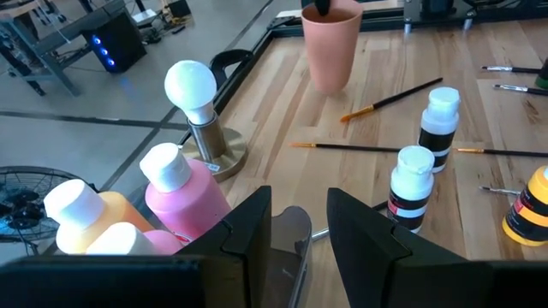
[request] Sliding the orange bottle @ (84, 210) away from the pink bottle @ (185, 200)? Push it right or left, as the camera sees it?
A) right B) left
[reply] B
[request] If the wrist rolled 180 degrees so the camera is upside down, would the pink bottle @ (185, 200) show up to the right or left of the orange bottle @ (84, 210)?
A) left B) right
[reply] A
